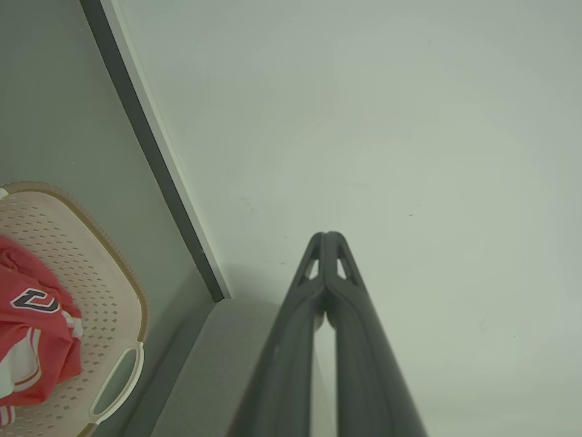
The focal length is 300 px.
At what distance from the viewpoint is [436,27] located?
1.641 ft

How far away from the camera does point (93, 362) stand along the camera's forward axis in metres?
0.441

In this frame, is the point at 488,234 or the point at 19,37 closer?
the point at 19,37

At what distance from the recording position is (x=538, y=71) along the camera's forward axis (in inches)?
18.50

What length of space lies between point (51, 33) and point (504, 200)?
0.886 meters

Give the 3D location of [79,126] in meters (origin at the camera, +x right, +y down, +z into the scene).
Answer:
(-0.366, -0.159, 0.545)

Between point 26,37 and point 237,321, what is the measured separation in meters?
0.656

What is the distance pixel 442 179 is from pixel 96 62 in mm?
717

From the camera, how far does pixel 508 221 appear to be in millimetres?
613

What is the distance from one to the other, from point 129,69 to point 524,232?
0.937 metres

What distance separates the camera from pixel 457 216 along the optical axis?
648mm

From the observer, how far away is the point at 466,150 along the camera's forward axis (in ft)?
1.886

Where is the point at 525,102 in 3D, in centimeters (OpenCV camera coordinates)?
(43.1, -21.6, 49.8)

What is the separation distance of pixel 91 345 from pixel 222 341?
30.3 centimetres

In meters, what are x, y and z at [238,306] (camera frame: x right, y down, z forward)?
(-0.137, 0.235, 0.789)

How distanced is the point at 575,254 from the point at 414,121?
0.497 meters

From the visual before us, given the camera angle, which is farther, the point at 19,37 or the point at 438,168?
the point at 438,168

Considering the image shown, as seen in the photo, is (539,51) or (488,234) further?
(488,234)

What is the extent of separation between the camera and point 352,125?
63.2 centimetres

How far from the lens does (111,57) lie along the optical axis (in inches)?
23.85

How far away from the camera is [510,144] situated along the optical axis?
0.540m
